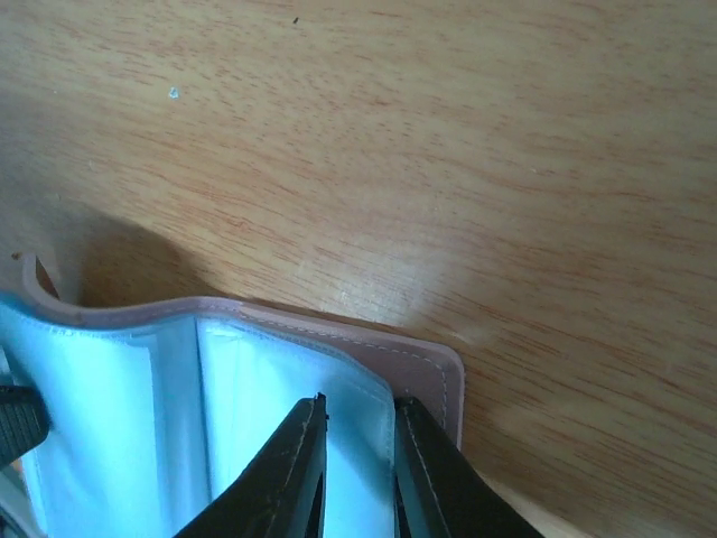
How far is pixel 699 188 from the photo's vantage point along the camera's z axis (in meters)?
0.064

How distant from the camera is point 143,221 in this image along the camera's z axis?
0.126m

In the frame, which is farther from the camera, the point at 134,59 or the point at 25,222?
the point at 25,222

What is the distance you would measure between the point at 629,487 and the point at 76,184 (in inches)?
6.45

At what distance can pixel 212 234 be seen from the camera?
0.375ft

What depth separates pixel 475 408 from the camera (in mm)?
90

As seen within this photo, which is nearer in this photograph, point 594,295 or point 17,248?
point 594,295

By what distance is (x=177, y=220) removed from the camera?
11.9cm

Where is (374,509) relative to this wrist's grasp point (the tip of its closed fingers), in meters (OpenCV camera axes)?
(0.004, 0.022, 0.005)

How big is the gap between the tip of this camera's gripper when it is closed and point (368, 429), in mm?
3

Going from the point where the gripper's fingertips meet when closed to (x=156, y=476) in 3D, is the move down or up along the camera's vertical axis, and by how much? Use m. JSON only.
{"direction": "down", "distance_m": 0.025}

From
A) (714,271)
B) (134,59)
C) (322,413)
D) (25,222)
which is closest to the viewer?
(714,271)

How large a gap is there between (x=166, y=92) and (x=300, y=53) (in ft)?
0.137

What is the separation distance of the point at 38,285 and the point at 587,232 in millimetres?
137

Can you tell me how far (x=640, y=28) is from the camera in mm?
63

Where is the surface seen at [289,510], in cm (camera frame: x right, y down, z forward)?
(-0.9, 3.4, 6.1)

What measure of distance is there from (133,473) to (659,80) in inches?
5.78

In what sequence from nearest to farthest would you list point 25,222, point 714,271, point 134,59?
point 714,271 → point 134,59 → point 25,222

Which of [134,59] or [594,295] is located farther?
[134,59]

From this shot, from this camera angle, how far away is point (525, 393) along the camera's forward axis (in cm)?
8.4

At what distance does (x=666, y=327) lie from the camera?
0.229 ft

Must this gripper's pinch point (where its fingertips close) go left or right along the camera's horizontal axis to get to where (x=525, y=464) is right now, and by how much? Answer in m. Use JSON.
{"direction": "right", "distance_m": 0.033}

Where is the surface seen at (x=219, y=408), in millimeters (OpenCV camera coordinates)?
(-38, 40, 122)

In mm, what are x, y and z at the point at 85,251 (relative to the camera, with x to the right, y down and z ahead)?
(-89, -5, 145)

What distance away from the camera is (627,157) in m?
0.067

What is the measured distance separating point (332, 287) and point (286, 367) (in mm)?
23
